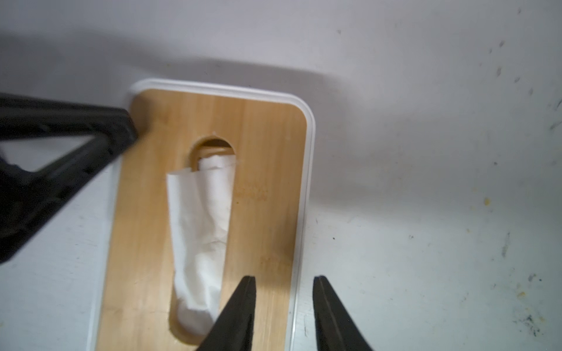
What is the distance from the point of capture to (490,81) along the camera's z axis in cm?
18.2

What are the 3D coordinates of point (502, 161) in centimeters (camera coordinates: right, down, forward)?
(20.2, -1.1, 17.9)

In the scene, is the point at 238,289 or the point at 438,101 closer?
the point at 238,289

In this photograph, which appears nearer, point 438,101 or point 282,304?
point 282,304

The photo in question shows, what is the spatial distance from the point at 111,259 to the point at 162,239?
3.3 centimetres

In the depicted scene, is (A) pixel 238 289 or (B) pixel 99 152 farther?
(B) pixel 99 152

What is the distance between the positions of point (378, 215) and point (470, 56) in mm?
164

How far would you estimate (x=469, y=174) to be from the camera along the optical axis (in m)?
0.179

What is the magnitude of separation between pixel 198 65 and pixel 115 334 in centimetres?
19.7

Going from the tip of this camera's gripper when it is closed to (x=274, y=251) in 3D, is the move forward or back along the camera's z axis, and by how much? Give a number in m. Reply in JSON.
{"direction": "forward", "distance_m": 0.025}

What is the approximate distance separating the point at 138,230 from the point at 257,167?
8.2 centimetres

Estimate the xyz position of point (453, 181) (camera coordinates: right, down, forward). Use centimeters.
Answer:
(15.7, 0.6, 17.9)

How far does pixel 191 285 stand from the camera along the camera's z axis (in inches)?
4.77

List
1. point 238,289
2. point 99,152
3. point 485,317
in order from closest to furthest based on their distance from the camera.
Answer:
1. point 238,289
2. point 99,152
3. point 485,317

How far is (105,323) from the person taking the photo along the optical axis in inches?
4.67

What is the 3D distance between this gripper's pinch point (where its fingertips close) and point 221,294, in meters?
0.048

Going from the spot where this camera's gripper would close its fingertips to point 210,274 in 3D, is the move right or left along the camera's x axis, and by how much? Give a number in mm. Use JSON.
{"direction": "left", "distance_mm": 44}

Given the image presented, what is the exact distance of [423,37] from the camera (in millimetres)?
185

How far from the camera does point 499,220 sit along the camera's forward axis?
0.582 ft

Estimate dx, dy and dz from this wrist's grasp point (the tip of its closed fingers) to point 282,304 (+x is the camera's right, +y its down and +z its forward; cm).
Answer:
(0.0, 2.3, 2.3)

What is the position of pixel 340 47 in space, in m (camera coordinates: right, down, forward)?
(0.055, -0.111, 0.184)

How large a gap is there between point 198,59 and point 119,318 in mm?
194

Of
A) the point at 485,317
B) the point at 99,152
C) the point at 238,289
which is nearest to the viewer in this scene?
the point at 238,289

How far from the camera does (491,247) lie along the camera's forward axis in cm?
17.7

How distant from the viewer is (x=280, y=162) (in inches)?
4.78

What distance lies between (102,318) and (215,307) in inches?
2.65

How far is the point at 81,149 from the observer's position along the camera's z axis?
10.5cm
